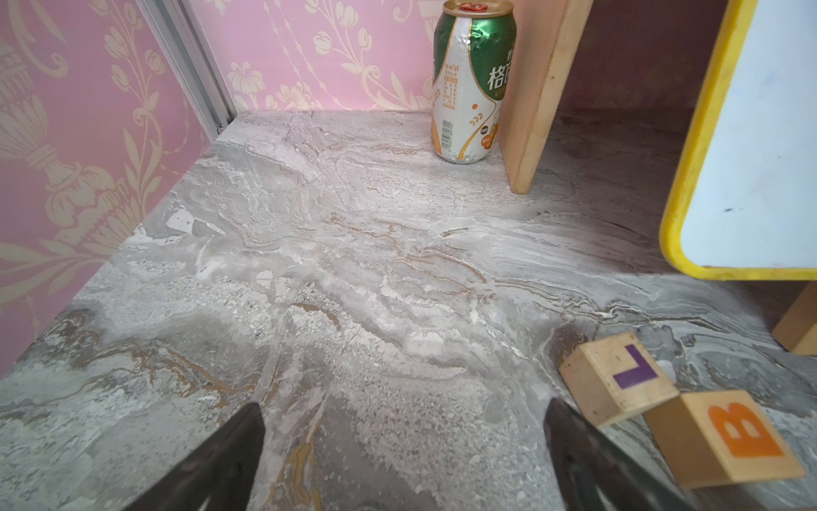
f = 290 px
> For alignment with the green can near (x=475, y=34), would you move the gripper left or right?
right
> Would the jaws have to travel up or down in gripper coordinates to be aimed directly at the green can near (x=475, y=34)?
up
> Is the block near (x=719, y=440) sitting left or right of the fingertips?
right
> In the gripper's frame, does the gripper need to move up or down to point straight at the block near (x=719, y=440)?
down
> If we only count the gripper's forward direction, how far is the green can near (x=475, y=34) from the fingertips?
19.4 centimetres
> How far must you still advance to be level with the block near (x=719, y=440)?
0.7 centimetres
